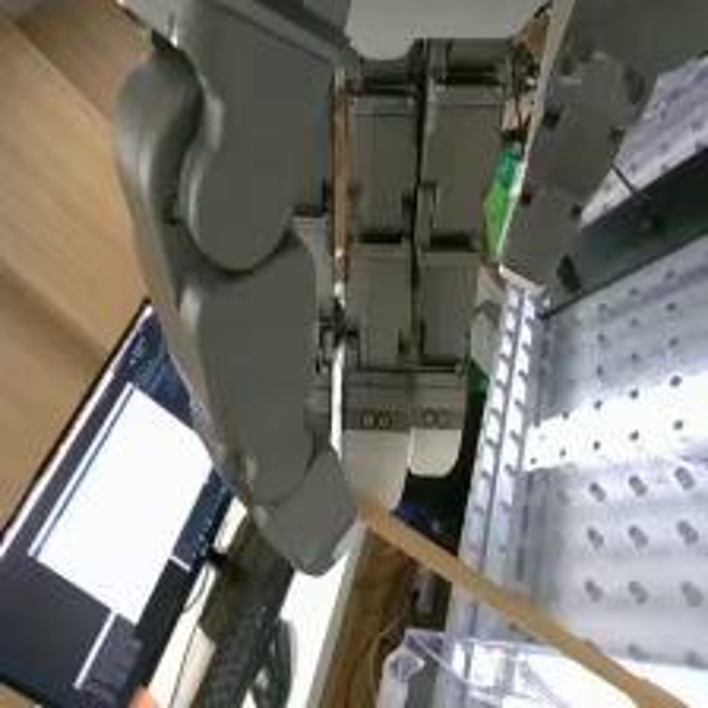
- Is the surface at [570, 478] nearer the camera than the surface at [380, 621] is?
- yep
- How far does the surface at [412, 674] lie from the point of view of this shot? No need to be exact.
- 27 cm
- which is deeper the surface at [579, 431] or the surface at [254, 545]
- the surface at [254, 545]
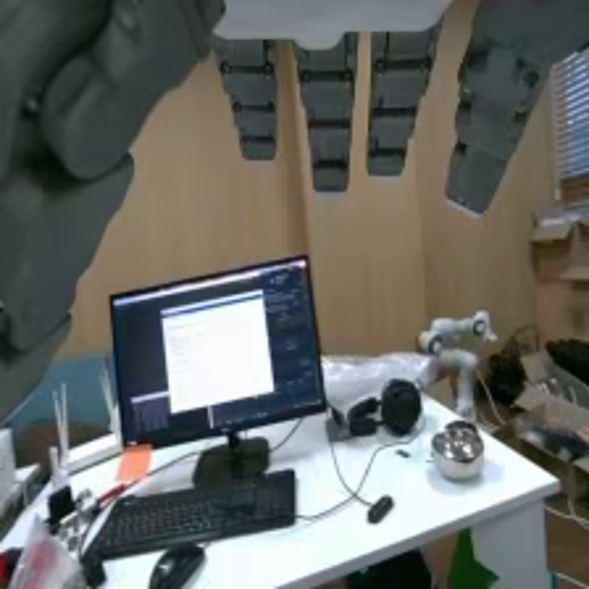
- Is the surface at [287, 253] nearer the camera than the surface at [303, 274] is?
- nope
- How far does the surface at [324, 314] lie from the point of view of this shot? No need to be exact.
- 261 cm
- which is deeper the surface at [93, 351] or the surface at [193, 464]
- the surface at [93, 351]
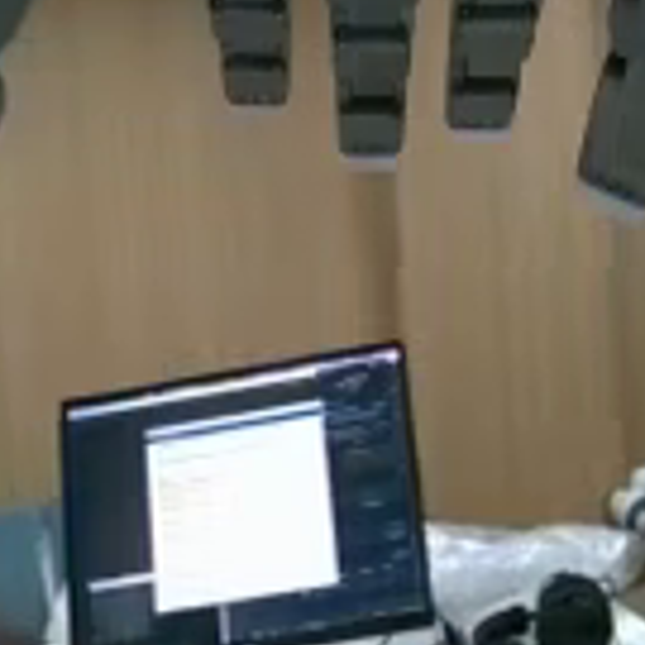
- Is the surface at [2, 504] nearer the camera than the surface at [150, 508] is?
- nope
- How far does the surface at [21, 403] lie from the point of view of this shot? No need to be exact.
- 260 cm
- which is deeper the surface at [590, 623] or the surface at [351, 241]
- the surface at [351, 241]
